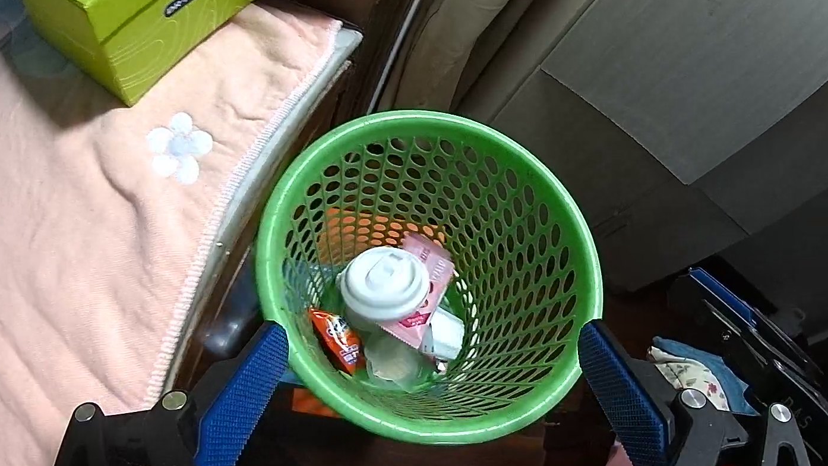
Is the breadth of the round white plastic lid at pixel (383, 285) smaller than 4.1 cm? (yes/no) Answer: No.
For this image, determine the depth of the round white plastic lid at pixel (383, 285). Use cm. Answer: Roughly 36.5 cm.
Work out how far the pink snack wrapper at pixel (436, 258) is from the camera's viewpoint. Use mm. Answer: Roughly 428 mm.
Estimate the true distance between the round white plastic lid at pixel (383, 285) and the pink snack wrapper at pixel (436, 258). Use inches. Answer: Roughly 3.4 in.
